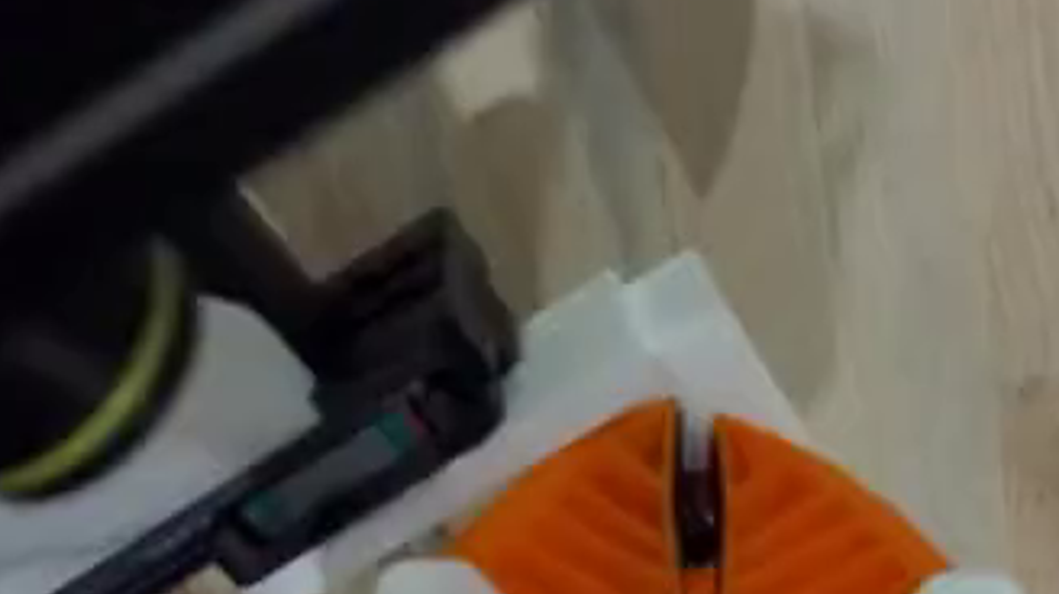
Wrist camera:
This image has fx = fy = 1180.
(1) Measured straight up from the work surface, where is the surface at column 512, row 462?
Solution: It's 7.3 inches up.
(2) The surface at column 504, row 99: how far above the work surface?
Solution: Its height is 0.0 inches.
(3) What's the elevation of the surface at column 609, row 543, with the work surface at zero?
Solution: It's 8.8 inches up.
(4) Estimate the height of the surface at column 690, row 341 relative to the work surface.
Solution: Its height is 7.0 inches.
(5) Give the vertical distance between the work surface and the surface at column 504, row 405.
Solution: Its height is 7.2 inches.
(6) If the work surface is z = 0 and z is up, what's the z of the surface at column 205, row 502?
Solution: Its height is 7.6 inches.
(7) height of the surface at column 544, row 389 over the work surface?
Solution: Its height is 7.1 inches.
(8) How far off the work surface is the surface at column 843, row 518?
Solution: Its height is 8.7 inches.
